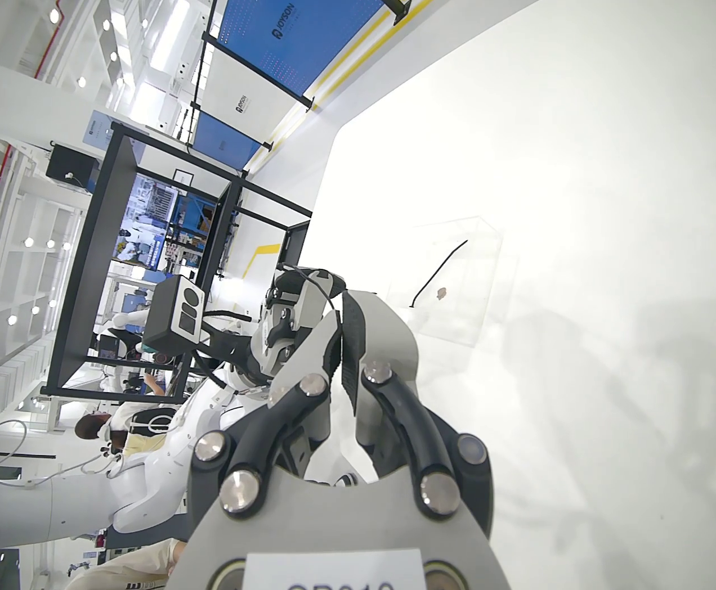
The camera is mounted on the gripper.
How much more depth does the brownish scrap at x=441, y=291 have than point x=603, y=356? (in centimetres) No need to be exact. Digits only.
12
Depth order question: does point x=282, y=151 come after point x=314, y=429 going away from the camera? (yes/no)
yes
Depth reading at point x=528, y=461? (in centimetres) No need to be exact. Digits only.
20
